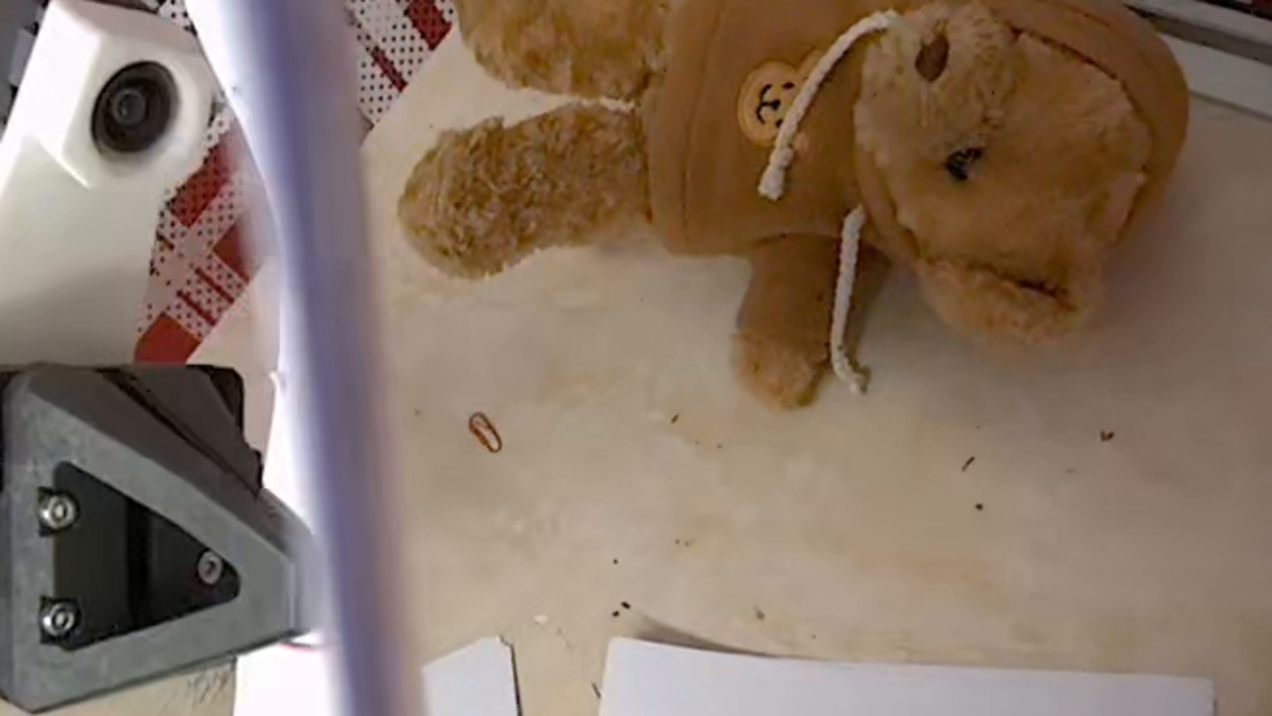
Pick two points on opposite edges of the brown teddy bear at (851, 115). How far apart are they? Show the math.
Actual size ≈ 28.4 cm
Opposite edges: (420, 250), (1143, 25)
Size in pixels = √((1143 - 420)² + (250 - 25)²) = 757 px
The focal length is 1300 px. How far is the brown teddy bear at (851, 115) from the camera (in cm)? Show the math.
Depth = focal length × actual size / size in pixels = 1300 × 28.4 / 757 = 48.8 cm
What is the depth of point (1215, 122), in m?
0.508
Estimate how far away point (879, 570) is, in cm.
49.7
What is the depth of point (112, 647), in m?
0.266
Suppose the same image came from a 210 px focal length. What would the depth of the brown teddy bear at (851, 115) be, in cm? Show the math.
Depth = focal length × actual size / size in pixels = 210 × 28.4 / 757 = 7.9 cm
